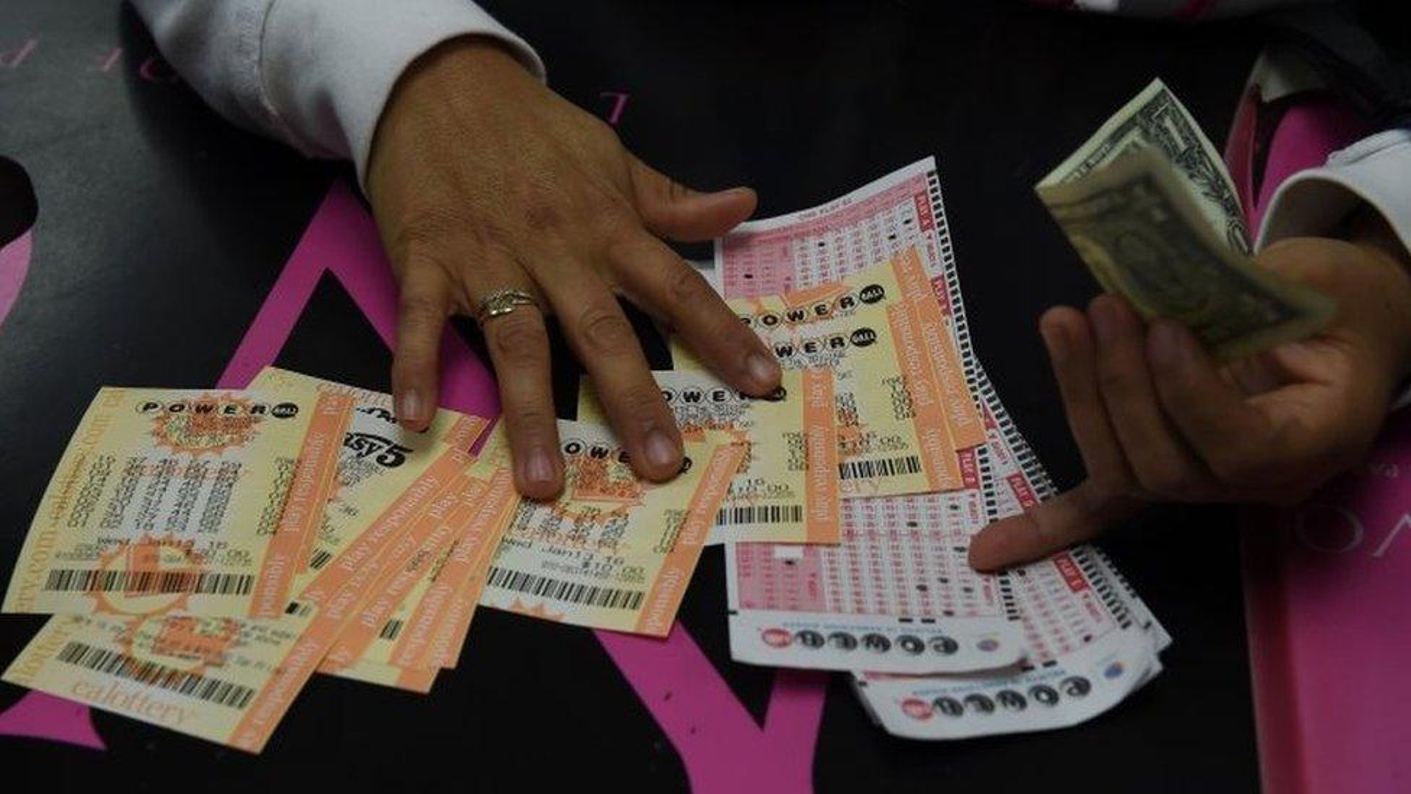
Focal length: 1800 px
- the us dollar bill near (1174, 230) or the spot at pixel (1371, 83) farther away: spot at pixel (1371, 83)
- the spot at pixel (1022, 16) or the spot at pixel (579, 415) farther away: spot at pixel (1022, 16)
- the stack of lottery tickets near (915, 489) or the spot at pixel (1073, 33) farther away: spot at pixel (1073, 33)
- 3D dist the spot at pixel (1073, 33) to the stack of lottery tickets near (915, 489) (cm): 31.2
